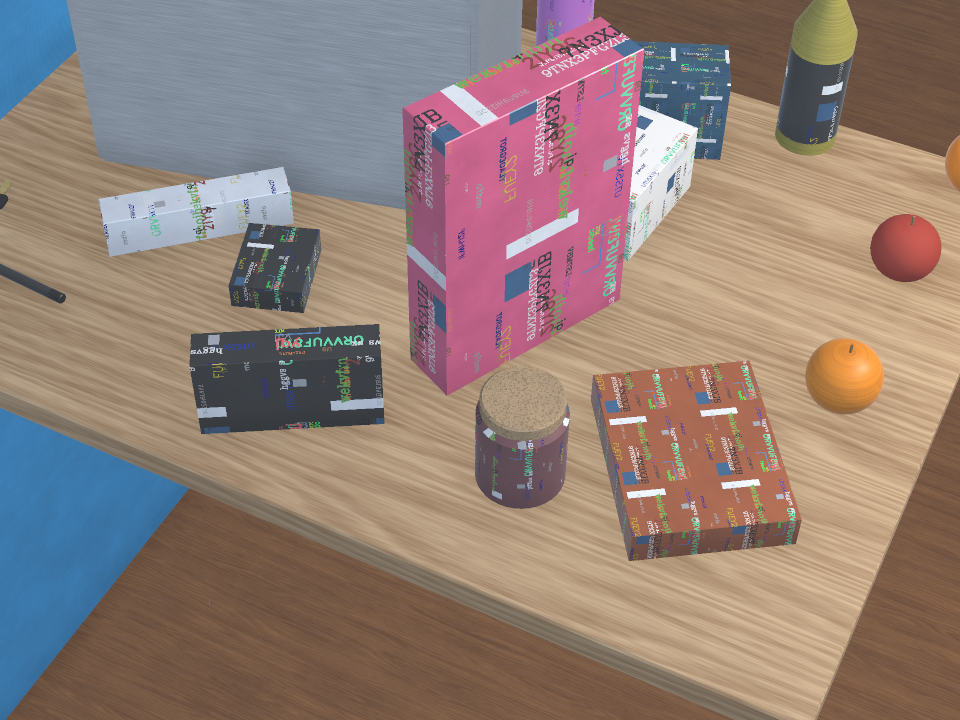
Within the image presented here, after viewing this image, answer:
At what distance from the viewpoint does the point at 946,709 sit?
2315 mm

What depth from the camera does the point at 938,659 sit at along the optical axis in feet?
7.775

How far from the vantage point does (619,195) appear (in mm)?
1485

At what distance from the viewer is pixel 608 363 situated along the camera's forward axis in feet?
5.042

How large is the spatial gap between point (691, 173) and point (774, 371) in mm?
259

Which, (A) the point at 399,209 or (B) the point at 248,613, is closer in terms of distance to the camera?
(A) the point at 399,209

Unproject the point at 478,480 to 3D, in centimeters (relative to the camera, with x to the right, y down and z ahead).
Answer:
(-0.1, 10.2, 142.4)

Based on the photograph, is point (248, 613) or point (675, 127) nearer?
point (675, 127)

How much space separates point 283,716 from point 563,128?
119.5cm

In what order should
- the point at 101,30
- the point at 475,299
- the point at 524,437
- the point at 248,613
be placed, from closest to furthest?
the point at 524,437
the point at 475,299
the point at 101,30
the point at 248,613

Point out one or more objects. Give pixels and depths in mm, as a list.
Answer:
- jar (521, 437): 1351 mm

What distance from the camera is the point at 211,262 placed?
162.2 cm

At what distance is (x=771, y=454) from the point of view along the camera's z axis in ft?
4.658

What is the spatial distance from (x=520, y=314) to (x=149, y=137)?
45.0cm

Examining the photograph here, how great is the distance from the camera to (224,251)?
1633mm

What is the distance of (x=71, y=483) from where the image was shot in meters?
2.234

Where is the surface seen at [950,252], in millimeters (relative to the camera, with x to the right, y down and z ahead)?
(460, -105, 1641)

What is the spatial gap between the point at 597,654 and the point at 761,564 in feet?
0.521
